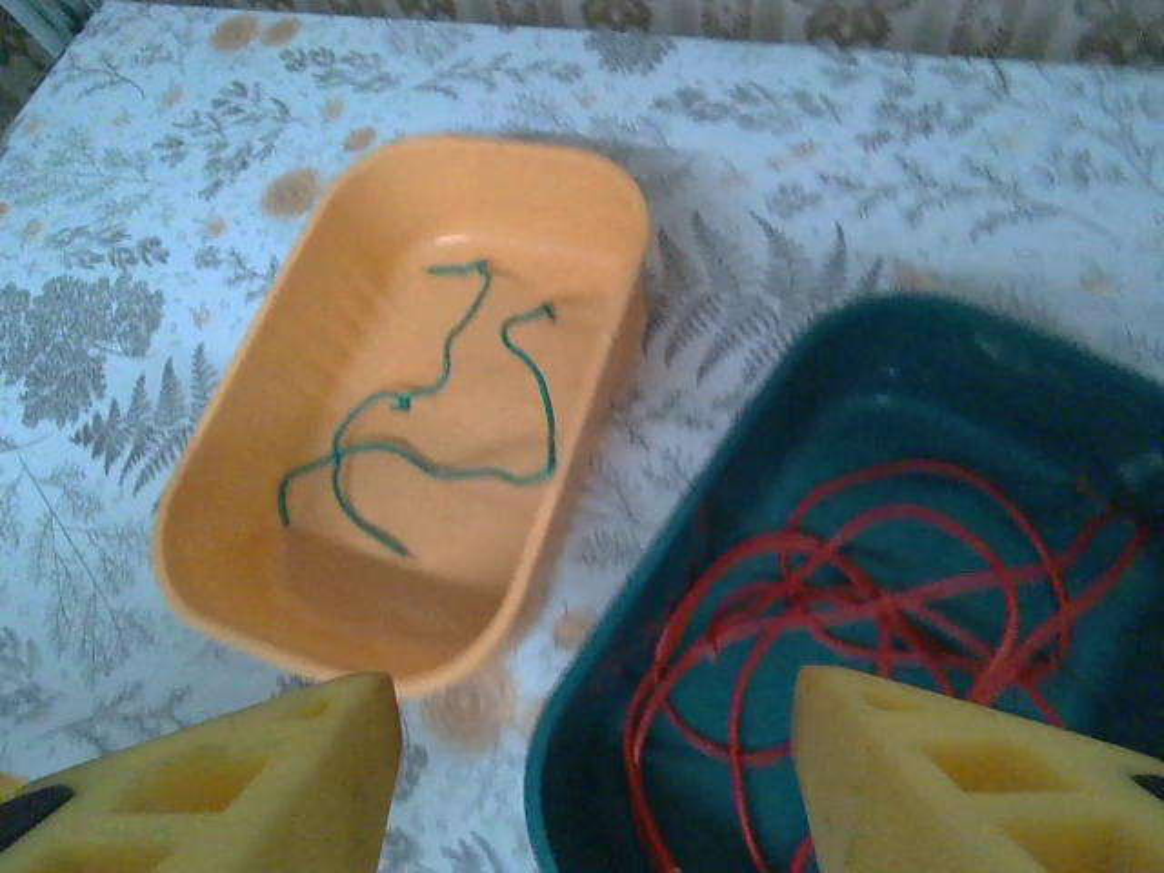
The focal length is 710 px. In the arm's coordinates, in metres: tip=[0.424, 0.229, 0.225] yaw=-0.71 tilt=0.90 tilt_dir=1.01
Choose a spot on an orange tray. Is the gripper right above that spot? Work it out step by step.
Orange tray: pixel (353, 322)
Where the gripper would land: (693, 752)
Offset right in the image ≈ -0.156 m
Offset up in the image ≈ 0.205 m
Image right, in the arm's axes = (cos(yaw), sin(yaw)) = (cos(-0.71), sin(-0.71)) = (0.758, -0.652)
Image up, in the arm's axes = (-sin(yaw), cos(yaw)) = (0.652, 0.758)
Move = offset right · image right + offset up · image up = -0.156 · (0.758, -0.652) + 0.205 · (0.652, 0.758) = (0.015, 0.257) m
Target = tip + move = (0.424, 0.229) + (0.015, 0.257) = (0.439, 0.486) m
Distance to move = √(0.015² + 0.257²) = 0.257 m
Lined up (within 0.02 m)? 0.257 ≥ 0.02, so no
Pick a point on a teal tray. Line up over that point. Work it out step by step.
Teal tray: pixel (895, 377)
Where the gripper would land: (693, 752)
Offset right in the image ≈ 0.097 m
Offset up in the image ≈ 0.140 m
Image right, in the arm's axes = (cos(yaw), sin(yaw)) = (cos(-0.71), sin(-0.71)) = (0.758, -0.652)
Image up, in the arm's axes = (-sin(yaw), cos(yaw)) = (0.652, 0.758)
Move = offset right · image right + offset up · image up = 0.097 · (0.758, -0.652) + 0.140 · (0.652, 0.758) = (0.165, 0.043) m
Target = tip + move = (0.424, 0.229) + (0.165, 0.043) = (0.589, 0.272) m
Distance to move = √(0.165² + 0.043²) = 0.171 m
Lined up before moving (within 0.02 m)? 0.171 ≥ 0.02, so no
